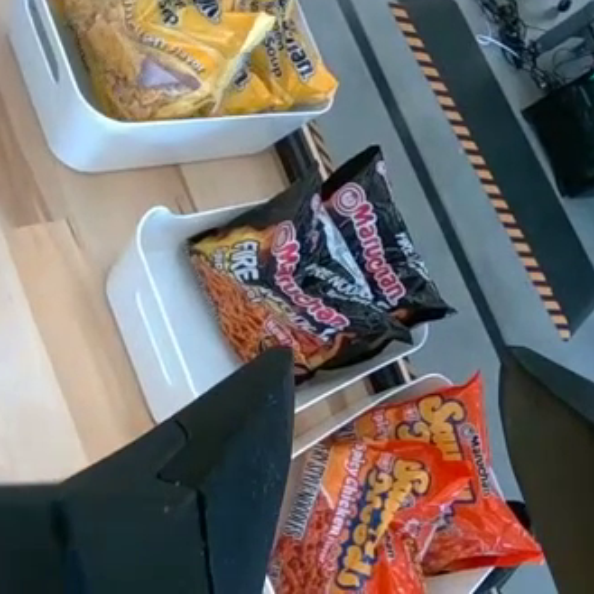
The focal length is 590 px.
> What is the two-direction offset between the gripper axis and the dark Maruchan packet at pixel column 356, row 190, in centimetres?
Go 0.7 centimetres left and 3.1 centimetres down.
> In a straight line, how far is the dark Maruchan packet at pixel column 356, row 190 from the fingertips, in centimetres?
Distance is 28.9 centimetres.
